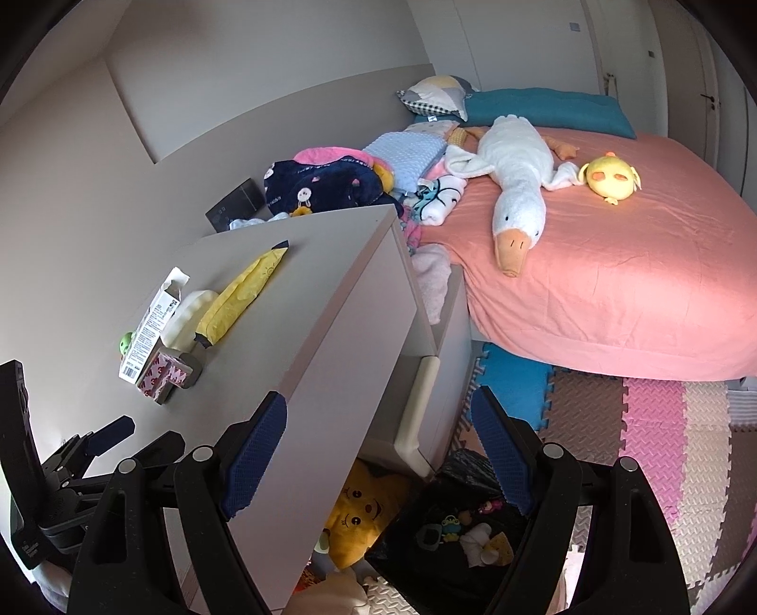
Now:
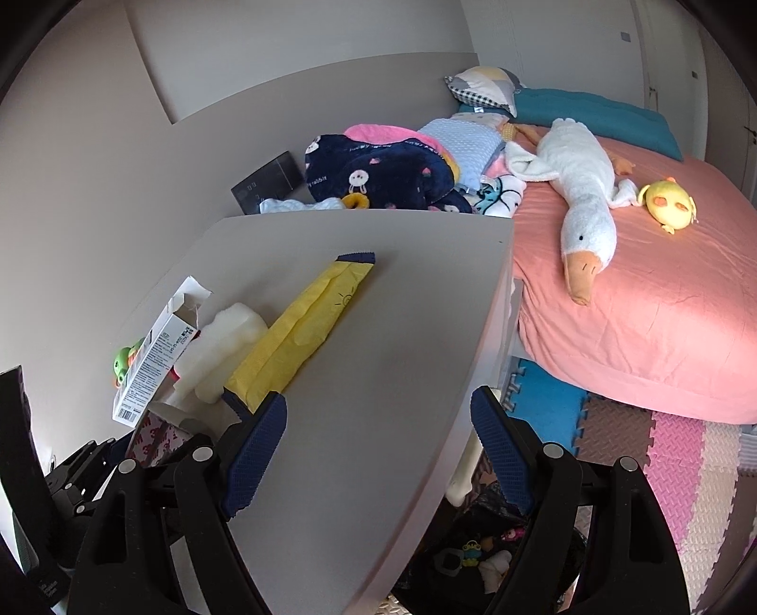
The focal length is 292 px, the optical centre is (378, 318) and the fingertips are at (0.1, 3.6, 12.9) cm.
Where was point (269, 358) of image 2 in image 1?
[221, 306]
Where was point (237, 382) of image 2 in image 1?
[202, 324]
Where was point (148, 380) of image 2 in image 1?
[146, 341]
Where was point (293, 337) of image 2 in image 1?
[236, 294]
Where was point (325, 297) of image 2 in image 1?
[257, 270]
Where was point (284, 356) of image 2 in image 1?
[230, 305]
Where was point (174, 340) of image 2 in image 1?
[164, 310]
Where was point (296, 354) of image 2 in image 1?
[237, 305]
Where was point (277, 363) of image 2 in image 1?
[225, 309]
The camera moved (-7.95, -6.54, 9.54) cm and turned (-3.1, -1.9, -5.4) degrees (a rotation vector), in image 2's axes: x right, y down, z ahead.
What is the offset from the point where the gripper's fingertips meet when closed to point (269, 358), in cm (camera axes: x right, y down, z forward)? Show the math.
In image 1: (221, 306)
Lens distortion: too large to triangulate
Depth ≈ 17.3 cm
Right of the camera ≈ -6.8 cm
Down from the camera ≈ 2.5 cm
From the fingertips = (right, down, depth) - fingertips = (-6.8, 2.5, 17.3) - (0.1, 3.6, 12.9) = (-6.9, -1.1, 4.4) cm
Would the fingertips close on that exact spot? no
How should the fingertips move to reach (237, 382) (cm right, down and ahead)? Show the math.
In image 1: (202, 324)
Lens distortion: too large to triangulate
Depth ≈ 16.8 cm
Right of the camera ≈ -9.0 cm
Down from the camera ≈ 4.1 cm
From the fingertips = (right, down, depth) - fingertips = (-9.0, 4.1, 16.8) - (0.1, 3.6, 12.9) = (-9.1, 0.5, 3.9) cm
Would the fingertips close on that exact spot? no
